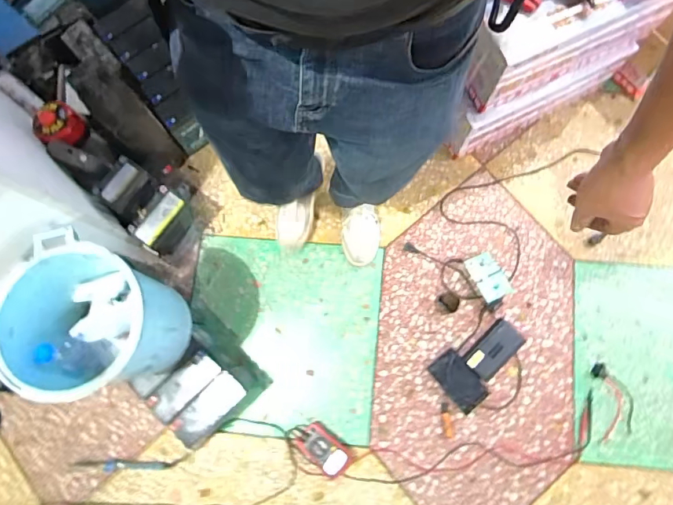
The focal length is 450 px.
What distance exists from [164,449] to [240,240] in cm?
58.1

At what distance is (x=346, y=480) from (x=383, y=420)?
174mm

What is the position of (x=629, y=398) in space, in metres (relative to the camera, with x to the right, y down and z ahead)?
(0.737, 0.368, 1.142)

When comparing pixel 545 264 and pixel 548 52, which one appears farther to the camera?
pixel 545 264

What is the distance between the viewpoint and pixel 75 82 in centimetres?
101.6

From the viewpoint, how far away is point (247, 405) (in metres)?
1.18

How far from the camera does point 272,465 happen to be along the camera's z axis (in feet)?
3.84

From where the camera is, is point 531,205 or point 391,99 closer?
point 391,99

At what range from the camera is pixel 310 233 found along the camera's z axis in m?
1.25

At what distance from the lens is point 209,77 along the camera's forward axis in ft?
1.65

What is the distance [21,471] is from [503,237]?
1438 mm

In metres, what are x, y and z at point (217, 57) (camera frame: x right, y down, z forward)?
(-0.128, -0.210, 0.488)

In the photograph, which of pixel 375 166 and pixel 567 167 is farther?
pixel 567 167

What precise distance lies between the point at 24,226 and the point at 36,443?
2.407 ft

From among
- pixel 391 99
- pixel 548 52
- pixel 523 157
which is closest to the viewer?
pixel 391 99

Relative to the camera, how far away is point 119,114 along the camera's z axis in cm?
102.5

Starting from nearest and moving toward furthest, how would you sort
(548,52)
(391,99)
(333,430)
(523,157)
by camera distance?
(391,99), (548,52), (333,430), (523,157)

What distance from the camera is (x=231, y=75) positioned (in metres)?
0.50

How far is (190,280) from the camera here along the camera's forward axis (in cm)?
127.4

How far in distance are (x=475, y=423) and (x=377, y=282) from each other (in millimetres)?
437

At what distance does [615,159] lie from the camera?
440mm

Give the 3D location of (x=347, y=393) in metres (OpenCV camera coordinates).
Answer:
(0.030, 0.369, 1.190)

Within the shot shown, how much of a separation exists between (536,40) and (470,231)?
0.50 m
